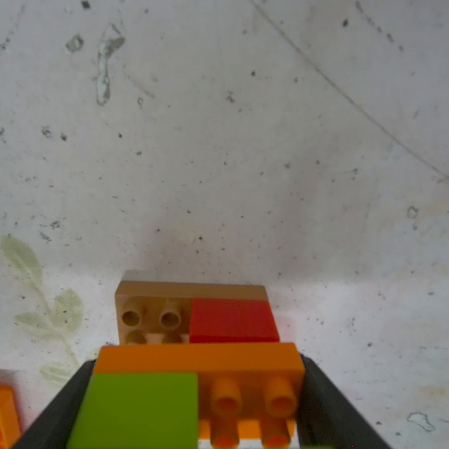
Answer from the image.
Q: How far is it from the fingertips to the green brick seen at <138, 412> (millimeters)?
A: My estimate: 27 millimeters.
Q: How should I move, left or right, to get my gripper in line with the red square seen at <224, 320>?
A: Right, judging by the image.
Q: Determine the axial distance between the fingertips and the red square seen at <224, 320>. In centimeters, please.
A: Roughly 1.5 centimeters ahead of the tips.
